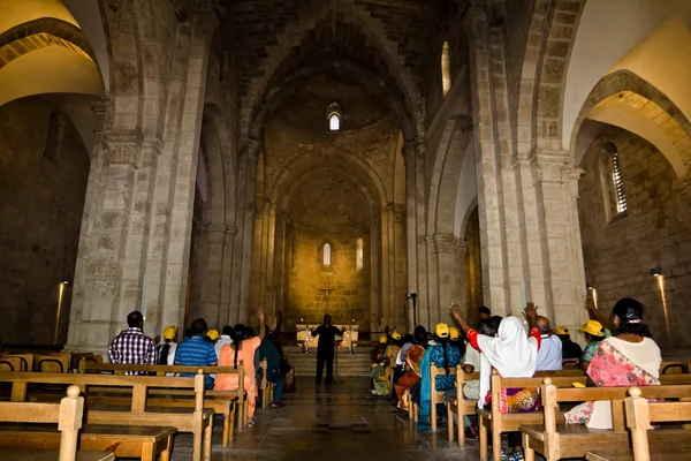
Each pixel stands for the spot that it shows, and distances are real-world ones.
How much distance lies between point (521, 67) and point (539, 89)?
2.12 ft

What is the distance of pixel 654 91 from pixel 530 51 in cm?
512

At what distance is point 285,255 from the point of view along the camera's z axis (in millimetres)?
26906

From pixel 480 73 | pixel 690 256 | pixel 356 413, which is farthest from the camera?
pixel 690 256

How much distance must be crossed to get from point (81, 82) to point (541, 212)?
1276 cm

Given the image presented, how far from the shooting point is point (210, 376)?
7.13 meters

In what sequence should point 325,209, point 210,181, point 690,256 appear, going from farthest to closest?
point 325,209
point 210,181
point 690,256

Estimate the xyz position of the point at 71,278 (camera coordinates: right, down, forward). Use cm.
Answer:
(-998, 174, 1725)

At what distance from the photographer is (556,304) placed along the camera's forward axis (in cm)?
905

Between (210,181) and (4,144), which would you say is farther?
(210,181)

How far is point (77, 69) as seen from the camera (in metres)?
13.1

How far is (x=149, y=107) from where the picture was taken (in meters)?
10.1

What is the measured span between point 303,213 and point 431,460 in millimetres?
24256

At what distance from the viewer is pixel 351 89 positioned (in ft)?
81.6

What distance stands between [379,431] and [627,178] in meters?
13.9

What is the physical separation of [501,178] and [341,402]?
5.92 meters

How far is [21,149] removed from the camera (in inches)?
586

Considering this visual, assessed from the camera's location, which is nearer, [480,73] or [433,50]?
[480,73]

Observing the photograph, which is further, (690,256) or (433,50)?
(433,50)

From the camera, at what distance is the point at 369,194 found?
86.0 feet

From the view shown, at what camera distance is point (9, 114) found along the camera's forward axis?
14.4 meters

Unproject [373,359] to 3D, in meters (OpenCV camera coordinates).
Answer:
(0.73, 3.33, 12.26)

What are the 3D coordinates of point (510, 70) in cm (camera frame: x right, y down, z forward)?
(378, -365, 1082)
